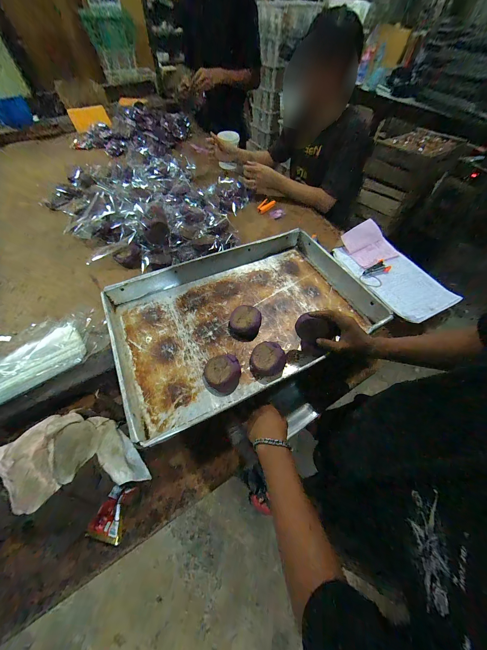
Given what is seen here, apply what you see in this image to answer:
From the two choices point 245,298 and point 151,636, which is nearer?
point 245,298

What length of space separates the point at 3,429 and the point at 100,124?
5.155ft

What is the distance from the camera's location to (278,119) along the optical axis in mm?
2188

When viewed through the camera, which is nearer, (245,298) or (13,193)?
(245,298)

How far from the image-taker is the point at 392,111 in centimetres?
186.9

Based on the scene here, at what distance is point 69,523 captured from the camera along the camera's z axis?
0.400m

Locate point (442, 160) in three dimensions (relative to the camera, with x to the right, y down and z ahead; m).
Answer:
(1.296, -1.067, 1.512)

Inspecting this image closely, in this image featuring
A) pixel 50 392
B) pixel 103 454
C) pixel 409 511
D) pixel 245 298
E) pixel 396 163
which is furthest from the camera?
pixel 396 163

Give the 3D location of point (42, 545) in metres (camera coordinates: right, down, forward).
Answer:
(-0.333, 0.366, 0.387)

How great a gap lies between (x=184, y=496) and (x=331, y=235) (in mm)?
946

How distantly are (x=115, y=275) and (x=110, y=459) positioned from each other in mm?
572

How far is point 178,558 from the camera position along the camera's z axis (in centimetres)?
95.4

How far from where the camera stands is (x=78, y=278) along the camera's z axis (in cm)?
75.4

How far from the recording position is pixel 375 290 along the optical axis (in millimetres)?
696

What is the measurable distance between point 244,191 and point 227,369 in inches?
33.97

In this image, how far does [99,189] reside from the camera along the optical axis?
971 millimetres

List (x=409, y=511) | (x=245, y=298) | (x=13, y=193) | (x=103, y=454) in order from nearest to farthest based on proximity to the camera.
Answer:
(x=409, y=511), (x=103, y=454), (x=245, y=298), (x=13, y=193)

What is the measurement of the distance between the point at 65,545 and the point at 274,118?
2.988m

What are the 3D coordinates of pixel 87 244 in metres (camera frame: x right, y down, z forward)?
(-0.538, -0.278, 0.803)

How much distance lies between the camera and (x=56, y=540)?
390 mm

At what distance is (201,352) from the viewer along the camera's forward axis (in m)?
0.557

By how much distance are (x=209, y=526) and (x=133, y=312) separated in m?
1.003

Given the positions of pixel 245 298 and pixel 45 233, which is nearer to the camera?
pixel 245 298
